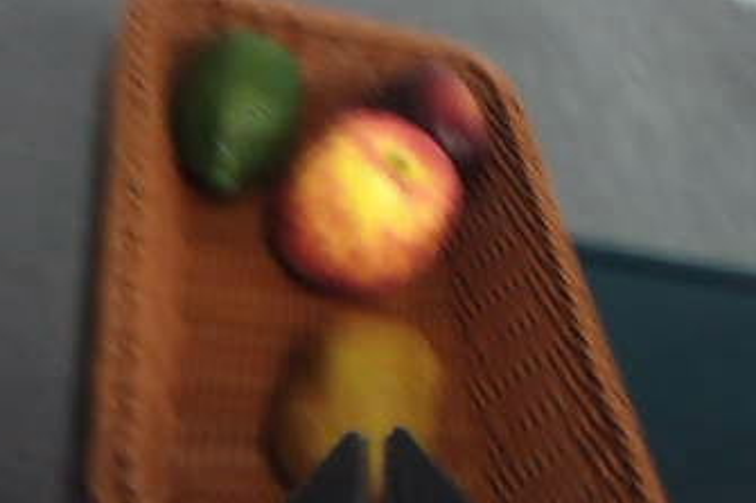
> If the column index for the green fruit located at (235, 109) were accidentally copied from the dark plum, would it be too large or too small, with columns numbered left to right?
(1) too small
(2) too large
2
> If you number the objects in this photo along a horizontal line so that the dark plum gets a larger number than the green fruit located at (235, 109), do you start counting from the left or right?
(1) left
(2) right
1
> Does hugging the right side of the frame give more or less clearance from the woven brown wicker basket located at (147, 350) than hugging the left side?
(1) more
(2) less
1
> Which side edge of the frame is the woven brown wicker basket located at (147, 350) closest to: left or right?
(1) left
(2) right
1
